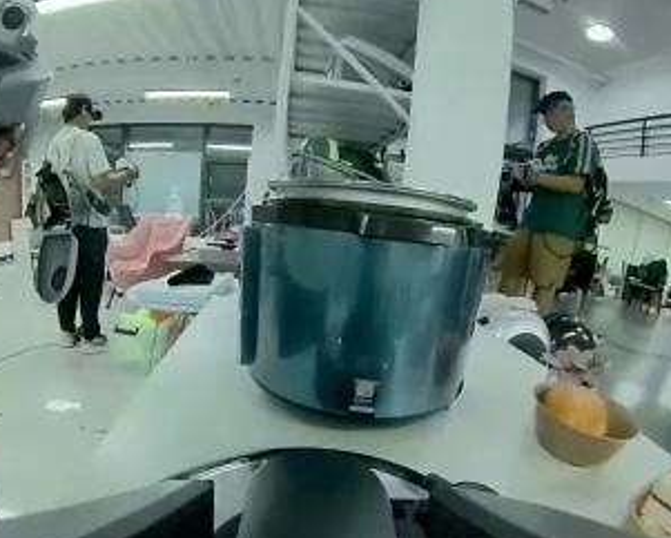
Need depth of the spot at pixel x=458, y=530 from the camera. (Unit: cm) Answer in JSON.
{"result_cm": 7}
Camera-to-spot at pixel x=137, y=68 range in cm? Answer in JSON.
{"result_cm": 406}
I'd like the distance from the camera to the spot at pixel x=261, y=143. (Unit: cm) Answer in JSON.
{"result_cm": 575}
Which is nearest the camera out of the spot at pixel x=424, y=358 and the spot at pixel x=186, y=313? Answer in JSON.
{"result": "spot at pixel x=424, y=358"}
